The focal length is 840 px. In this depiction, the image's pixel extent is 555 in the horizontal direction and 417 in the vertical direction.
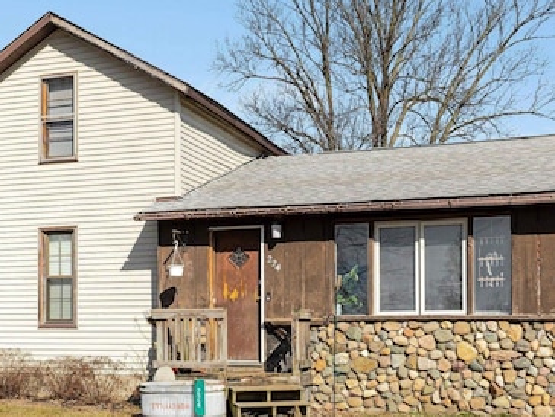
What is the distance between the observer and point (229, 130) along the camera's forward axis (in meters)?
17.0

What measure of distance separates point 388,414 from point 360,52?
19.2 meters

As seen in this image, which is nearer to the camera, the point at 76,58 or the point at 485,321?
the point at 485,321

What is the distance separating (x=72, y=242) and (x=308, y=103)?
17.0m

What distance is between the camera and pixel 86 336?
15.0m

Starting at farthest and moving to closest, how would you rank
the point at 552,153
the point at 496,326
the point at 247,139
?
the point at 247,139 > the point at 552,153 > the point at 496,326

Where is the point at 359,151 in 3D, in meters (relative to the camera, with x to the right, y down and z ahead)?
(1.66, -1.15, 17.28)

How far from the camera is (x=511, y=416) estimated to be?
12219 mm

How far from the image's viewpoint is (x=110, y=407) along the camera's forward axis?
13.7m

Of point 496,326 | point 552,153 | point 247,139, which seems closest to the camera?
point 496,326

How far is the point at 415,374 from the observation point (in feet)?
41.6

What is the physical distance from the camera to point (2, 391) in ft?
49.0

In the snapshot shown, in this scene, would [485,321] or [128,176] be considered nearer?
[485,321]

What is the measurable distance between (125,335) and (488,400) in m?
6.26

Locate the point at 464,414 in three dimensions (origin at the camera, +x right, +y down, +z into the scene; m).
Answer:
(2.74, 3.03, 12.38)

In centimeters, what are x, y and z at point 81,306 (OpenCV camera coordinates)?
(-355, 177, 1506)

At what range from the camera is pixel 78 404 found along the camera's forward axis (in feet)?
45.8

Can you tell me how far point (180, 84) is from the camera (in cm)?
1458

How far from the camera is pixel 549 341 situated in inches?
479

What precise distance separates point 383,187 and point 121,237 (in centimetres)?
477

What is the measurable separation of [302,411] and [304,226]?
3.00 m

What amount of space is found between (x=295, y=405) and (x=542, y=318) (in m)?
3.74

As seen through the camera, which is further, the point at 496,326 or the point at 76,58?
the point at 76,58
